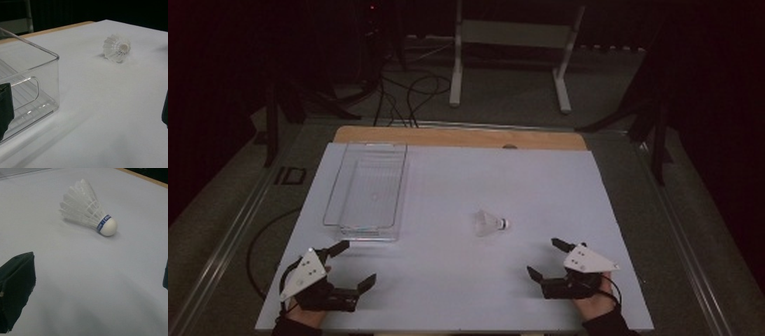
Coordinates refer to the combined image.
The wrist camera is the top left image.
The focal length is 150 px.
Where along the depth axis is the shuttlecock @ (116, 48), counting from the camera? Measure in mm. 350
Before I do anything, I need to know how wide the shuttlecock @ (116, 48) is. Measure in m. 0.062
